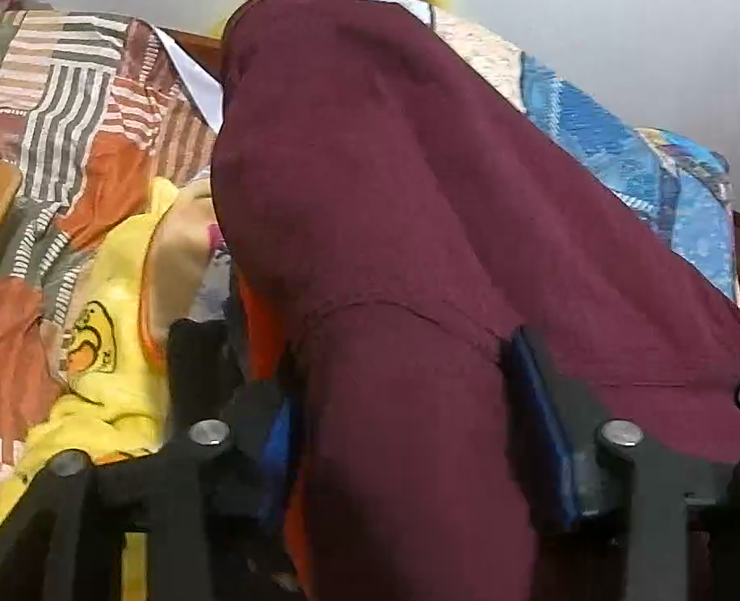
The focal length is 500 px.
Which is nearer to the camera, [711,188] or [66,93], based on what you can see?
[66,93]

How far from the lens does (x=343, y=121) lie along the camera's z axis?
0.138 meters

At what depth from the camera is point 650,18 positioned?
42.66 inches

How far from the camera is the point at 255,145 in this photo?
131mm

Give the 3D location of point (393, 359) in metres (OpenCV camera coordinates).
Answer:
(0.005, 0.012, 0.099)

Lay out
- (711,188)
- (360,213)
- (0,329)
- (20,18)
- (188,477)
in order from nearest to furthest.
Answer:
(188,477) < (360,213) < (0,329) < (20,18) < (711,188)

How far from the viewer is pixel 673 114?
138.5 cm

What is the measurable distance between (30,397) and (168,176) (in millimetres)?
333

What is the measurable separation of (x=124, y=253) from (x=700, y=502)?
17.90 inches

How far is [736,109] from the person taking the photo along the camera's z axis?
1.338m

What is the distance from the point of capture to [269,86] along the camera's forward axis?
0.473 ft

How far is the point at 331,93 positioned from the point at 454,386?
9.9cm

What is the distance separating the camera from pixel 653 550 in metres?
0.053

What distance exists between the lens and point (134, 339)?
0.366 metres

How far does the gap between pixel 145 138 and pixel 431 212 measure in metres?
0.566

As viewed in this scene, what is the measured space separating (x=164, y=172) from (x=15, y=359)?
1.016ft

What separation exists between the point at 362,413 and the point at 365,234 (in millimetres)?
45

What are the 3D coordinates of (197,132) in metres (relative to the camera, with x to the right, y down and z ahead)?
(-0.240, -0.221, 0.621)

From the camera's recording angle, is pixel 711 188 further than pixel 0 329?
Yes

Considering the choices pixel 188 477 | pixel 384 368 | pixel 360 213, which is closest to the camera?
pixel 188 477

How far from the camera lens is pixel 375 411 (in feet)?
0.304

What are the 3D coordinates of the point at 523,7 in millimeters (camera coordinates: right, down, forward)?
(404, -768, 1102)

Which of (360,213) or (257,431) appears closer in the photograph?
(257,431)
